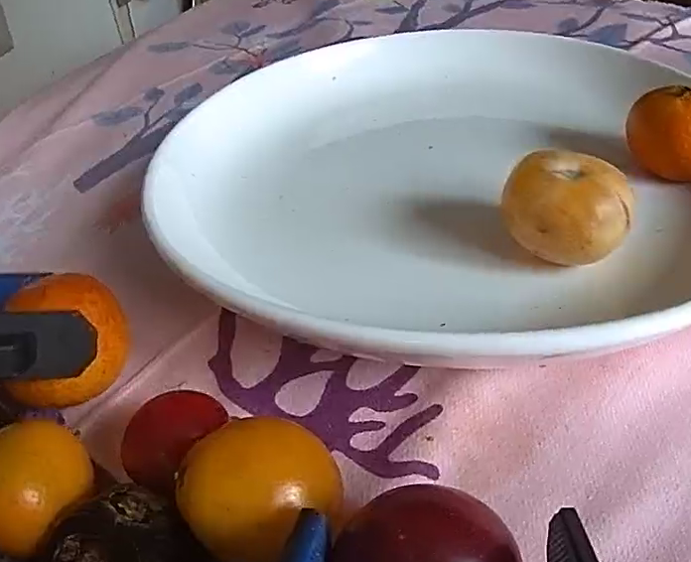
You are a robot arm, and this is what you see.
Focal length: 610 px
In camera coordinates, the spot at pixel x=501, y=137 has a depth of 28 cm.
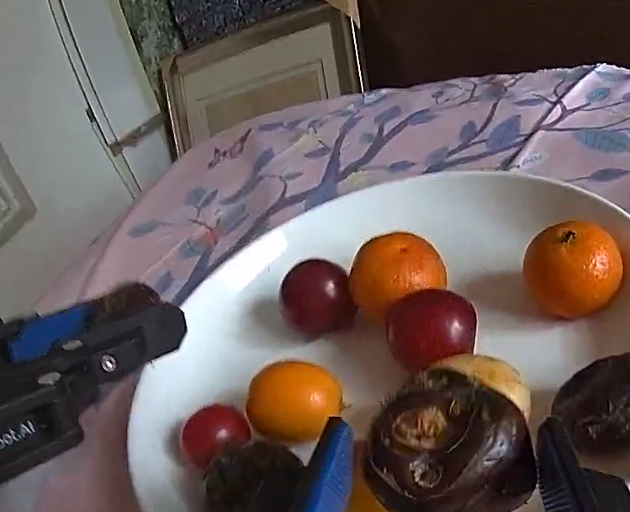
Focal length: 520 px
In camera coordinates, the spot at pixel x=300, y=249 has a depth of 32 cm.
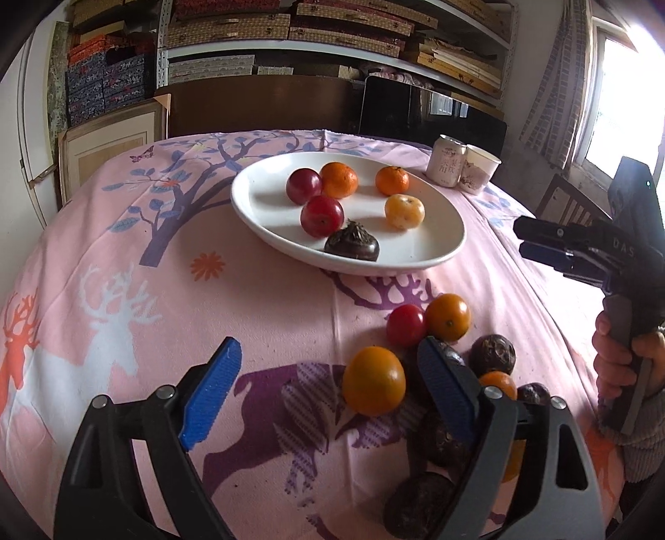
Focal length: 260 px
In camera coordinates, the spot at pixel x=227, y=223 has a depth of 24 cm.
